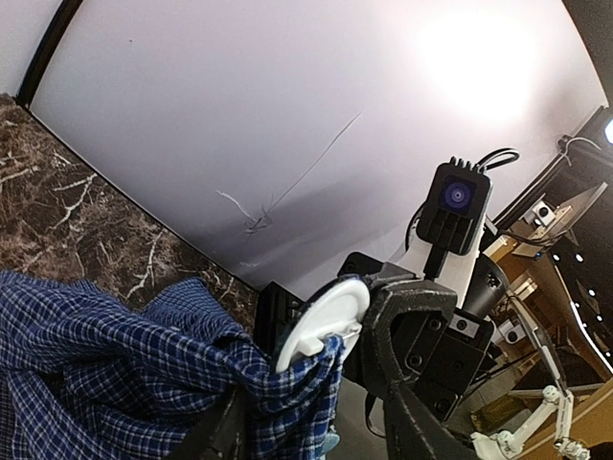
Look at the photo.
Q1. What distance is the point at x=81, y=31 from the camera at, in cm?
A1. Roughly 48.2 cm

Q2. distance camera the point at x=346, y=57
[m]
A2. Roughly 0.523 m

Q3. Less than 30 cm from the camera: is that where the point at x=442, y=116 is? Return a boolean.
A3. False

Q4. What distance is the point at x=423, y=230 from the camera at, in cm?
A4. Roughly 19.1 cm

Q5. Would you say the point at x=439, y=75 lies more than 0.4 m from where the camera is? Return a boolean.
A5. True

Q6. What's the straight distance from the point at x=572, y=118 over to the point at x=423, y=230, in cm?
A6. Roughly 71.4 cm

